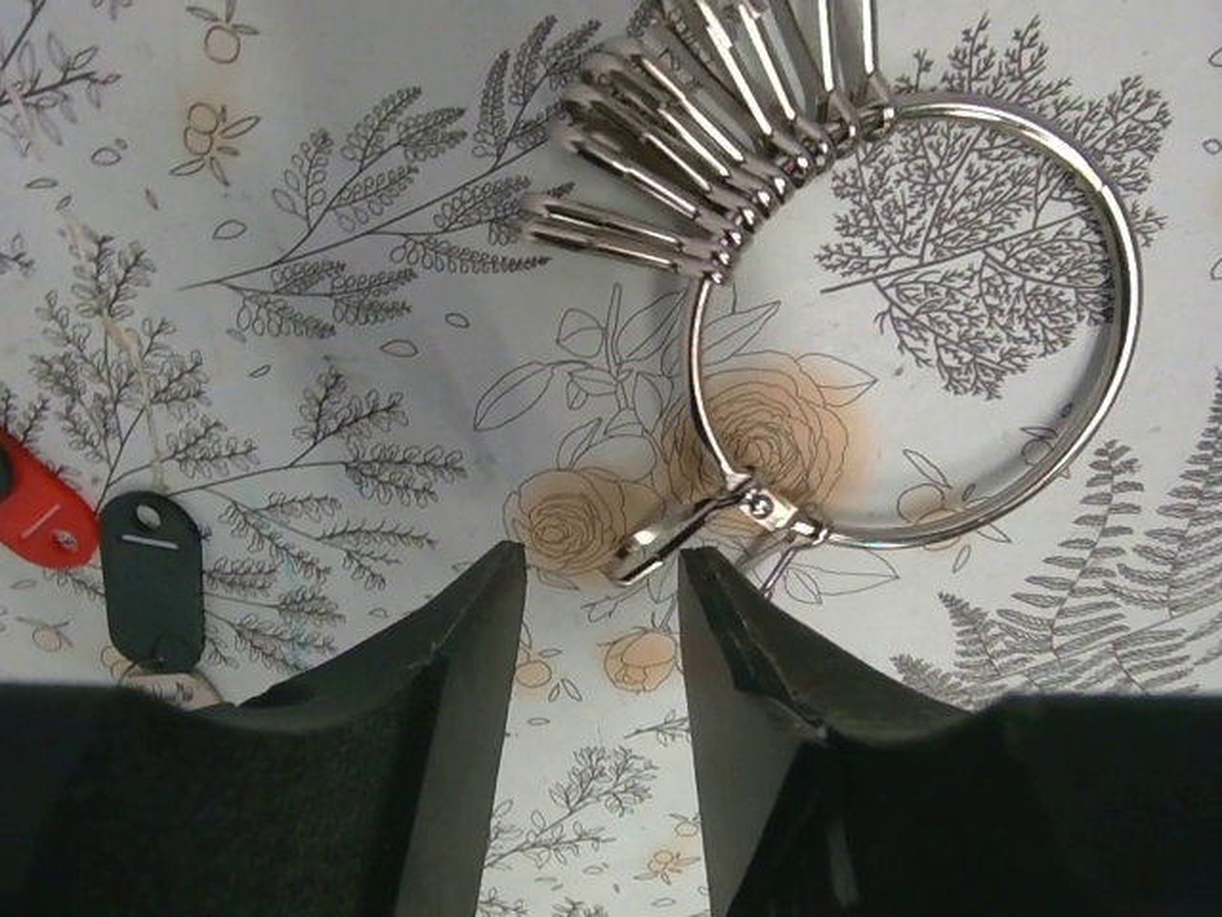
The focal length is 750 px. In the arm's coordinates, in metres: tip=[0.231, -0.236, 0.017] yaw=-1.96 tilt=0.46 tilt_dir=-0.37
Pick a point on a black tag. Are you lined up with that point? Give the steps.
Black tag: at (149, 602)
Going straight down, the gripper lands at: (598, 533)
Gap right in the image ≈ -0.104 m
Gap up in the image ≈ -0.019 m
Image right, in the arm's axes = (cos(yaw), sin(yaw)) = (cos(-1.96), sin(-1.96)) = (-0.379, -0.925)
Image up, in the arm's axes = (-sin(yaw), cos(yaw)) = (0.925, -0.379)
Move = gap right * image right + gap up * image up = -0.104 * (-0.379, -0.925) + (-0.019) * (0.925, -0.379) = (0.022, 0.103) m
Target = tip + move = (0.231, -0.236) + (0.022, 0.103) = (0.253, -0.133) m
Distance to move = sqrt(0.022^2 + 0.103^2) = 0.105 m
Lined up (within 0.02 m)? 0.105 >= 0.02, so no
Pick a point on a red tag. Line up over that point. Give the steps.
Red tag: at (35, 526)
Going straight down, the gripper lands at: (598, 533)
Gap right in the image ≈ -0.125 m
Gap up in the image ≈ 0.001 m
Image right, in the arm's axes = (cos(yaw), sin(yaw)) = (cos(-1.96), sin(-1.96)) = (-0.379, -0.925)
Image up, in the arm's axes = (-sin(yaw), cos(yaw)) = (0.925, -0.379)
Move = gap right * image right + gap up * image up = -0.125 * (-0.379, -0.925) + 0.001 * (0.925, -0.379) = (0.048, 0.115) m
Target = tip + move = (0.231, -0.236) + (0.048, 0.115) = (0.279, -0.121) m
Distance to move = sqrt(0.048^2 + 0.115^2) = 0.125 m
Lined up to begin with (within 0.02 m)? 0.125 >= 0.02, so no
